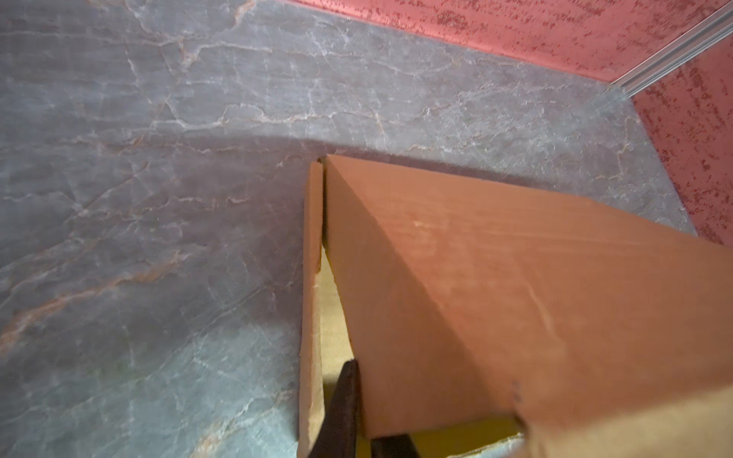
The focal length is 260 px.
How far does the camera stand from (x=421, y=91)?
0.30 meters

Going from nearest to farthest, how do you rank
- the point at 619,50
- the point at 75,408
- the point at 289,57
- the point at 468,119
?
the point at 75,408
the point at 289,57
the point at 468,119
the point at 619,50

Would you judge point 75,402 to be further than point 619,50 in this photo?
No

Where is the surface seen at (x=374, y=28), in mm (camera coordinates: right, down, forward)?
(12, -218, 301)

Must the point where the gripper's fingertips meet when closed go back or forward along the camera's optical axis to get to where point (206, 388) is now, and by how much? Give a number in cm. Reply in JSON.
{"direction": "forward", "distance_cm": 5.8}

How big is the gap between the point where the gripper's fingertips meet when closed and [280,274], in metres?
0.11

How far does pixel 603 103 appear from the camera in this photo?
456 millimetres

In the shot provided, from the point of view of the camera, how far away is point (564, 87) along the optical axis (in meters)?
0.42

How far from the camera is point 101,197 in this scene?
0.16 meters

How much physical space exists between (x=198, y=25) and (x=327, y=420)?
0.968 feet

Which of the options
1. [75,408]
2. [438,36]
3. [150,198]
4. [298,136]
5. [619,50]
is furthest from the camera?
[619,50]

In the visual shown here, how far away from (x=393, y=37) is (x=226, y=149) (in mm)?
239

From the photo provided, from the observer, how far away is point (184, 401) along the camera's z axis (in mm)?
148

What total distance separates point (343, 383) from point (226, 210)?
0.500ft

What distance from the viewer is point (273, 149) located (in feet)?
0.70

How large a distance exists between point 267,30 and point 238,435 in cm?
30.8

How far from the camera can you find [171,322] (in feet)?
0.52

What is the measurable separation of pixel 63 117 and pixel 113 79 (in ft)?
0.13

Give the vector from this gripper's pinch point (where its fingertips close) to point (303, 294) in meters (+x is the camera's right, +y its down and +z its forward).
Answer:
(-0.043, -0.005, 0.088)

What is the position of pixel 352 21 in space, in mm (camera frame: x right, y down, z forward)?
(-13, -220, 294)

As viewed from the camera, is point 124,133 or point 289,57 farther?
point 289,57

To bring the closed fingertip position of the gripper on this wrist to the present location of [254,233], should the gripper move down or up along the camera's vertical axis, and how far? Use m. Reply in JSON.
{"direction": "up", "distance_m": 0.046}

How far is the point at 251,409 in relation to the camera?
158 millimetres

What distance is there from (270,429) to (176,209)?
0.15 metres

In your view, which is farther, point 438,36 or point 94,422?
point 438,36

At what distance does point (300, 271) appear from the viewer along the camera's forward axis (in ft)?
0.63

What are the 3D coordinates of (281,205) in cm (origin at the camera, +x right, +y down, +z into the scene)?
(-6.5, -1.6, 20.2)
